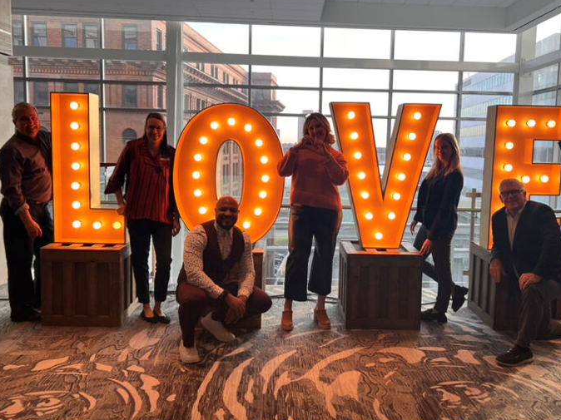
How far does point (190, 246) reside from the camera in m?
3.17

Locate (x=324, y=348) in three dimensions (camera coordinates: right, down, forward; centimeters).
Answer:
(32, 99, 342)

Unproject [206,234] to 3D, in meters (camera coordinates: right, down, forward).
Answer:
(-0.50, 0.17, 3.24)

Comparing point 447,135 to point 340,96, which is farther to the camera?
point 340,96

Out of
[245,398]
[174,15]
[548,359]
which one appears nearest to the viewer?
[245,398]

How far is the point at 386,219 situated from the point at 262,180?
107cm

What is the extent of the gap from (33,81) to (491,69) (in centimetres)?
893

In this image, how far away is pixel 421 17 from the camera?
26.8 ft

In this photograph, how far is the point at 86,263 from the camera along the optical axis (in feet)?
12.3

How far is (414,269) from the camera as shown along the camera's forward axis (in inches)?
146

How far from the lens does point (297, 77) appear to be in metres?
9.15

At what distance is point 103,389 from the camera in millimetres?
2847

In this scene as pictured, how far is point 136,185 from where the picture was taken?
3664 millimetres

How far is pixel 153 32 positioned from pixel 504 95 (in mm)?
7111

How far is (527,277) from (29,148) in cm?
382

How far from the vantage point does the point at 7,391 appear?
2.83 metres

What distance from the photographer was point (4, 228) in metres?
3.81

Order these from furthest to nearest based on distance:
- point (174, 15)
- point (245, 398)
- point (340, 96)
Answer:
1. point (340, 96)
2. point (174, 15)
3. point (245, 398)

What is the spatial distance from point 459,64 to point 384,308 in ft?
23.1

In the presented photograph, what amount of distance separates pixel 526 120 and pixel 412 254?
4.74 feet

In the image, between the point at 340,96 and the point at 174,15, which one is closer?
the point at 174,15

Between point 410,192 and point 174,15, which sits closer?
point 410,192

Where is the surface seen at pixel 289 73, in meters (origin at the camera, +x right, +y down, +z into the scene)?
(0.18, -2.67, 9.15)
